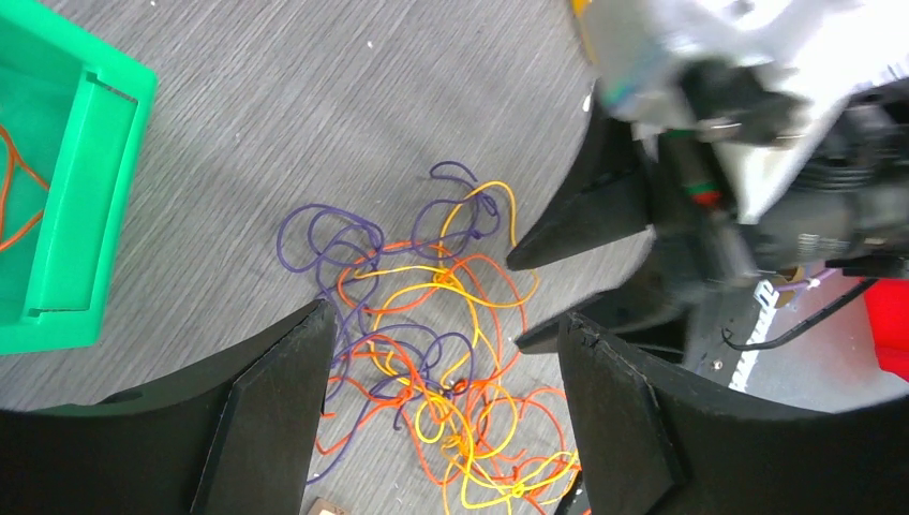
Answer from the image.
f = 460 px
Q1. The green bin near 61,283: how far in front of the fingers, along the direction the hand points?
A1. 0.025 metres

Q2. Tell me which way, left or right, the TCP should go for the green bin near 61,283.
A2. left

